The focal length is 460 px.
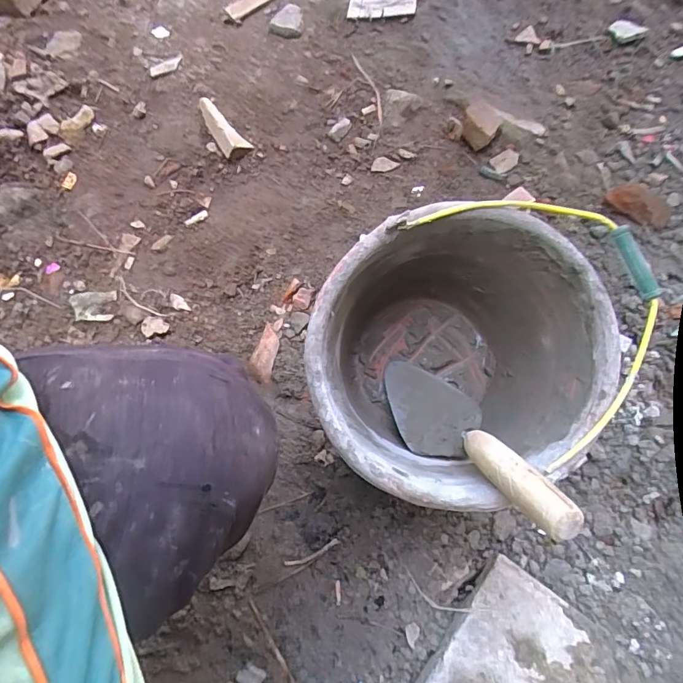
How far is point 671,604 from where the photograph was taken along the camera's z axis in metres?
0.489

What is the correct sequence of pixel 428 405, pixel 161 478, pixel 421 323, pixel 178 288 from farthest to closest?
1. pixel 178 288
2. pixel 421 323
3. pixel 428 405
4. pixel 161 478

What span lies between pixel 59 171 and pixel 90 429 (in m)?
0.708

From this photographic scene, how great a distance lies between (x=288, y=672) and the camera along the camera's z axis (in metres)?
0.505

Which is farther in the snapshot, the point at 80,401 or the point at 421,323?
the point at 421,323

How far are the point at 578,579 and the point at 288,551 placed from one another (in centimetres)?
32.7

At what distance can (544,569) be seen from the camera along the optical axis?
513mm

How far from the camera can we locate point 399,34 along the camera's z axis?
0.885 metres

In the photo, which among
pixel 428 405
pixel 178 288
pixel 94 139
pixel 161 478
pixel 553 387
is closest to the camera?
pixel 161 478

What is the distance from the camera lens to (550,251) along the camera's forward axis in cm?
45.2

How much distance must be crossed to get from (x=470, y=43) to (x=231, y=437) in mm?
919

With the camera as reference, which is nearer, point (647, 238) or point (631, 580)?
point (631, 580)

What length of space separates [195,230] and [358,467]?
1.647 feet

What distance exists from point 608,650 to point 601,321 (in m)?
0.328

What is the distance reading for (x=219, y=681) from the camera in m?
0.508

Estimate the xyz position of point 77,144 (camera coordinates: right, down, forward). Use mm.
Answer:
(-461, -343, 802)

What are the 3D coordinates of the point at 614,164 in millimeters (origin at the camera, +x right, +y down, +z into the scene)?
(437, -284, 738)

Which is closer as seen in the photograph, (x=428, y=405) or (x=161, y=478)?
(x=161, y=478)

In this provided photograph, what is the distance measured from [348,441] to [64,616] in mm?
243

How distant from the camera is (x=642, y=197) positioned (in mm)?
668

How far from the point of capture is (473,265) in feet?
1.725

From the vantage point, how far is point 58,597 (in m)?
0.205

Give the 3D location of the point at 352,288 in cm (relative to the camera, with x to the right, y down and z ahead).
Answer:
(1.1, -5.2, 45.2)
